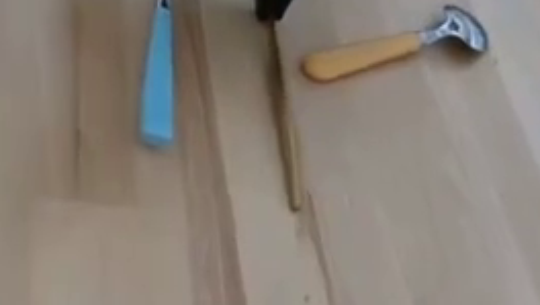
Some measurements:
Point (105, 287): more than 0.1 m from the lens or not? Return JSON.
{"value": true}
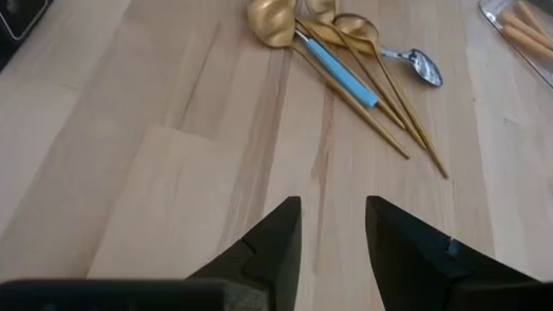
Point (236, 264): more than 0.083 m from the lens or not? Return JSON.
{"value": false}
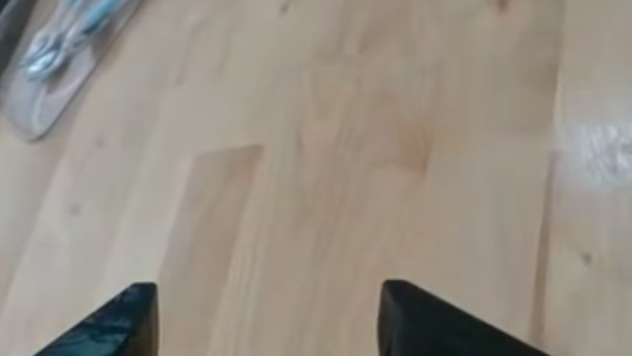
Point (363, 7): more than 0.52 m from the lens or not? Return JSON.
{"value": false}
